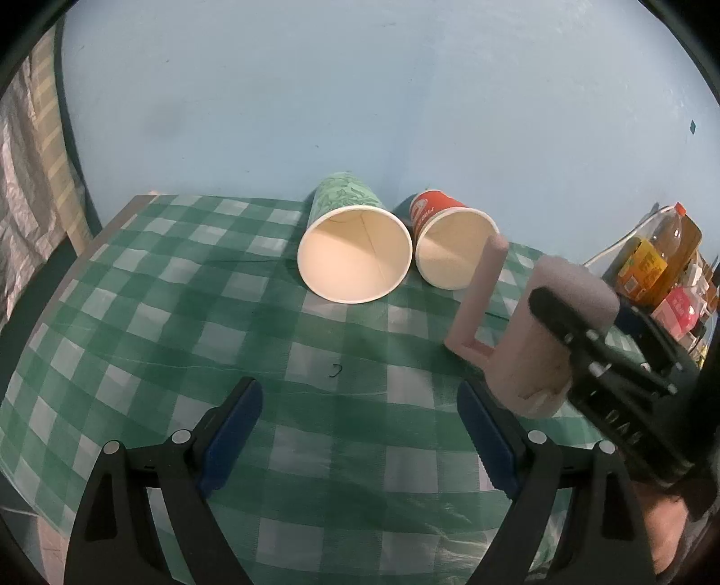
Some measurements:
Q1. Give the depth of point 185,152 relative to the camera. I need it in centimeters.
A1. 26.4 cm

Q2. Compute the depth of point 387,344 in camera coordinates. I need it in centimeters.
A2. 21.2 cm

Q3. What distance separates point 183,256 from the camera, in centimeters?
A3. 22.6 cm

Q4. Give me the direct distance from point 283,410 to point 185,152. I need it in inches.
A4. 13.0 in

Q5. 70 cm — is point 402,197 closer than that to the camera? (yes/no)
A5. yes

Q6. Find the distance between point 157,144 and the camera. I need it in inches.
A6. 9.7 in

